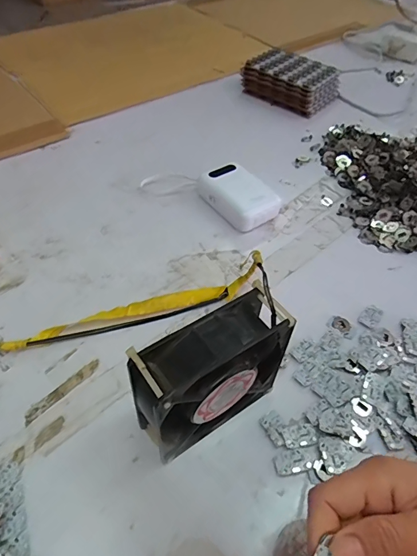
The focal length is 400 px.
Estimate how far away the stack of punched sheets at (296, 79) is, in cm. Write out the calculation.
Endpoints: (244, 64), (336, 98)
True span ~ 18.2 cm
Span in the image = sqrt((336 - 244)**2 + (98 - 64)**2) = 98 px
Depth = focal length * true span / span in the image = 400 * 18.2 / 98 = 74.3 cm
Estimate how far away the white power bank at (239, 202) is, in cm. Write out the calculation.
Endpoints: (210, 170), (267, 222)
True span ~ 10.2 cm
Span in the image = sqrt((267 - 210)**2 + (222 - 170)**2) = 77 px
Depth = focal length * true span / span in the image = 400 * 10.2 / 77 = 53.0 cm
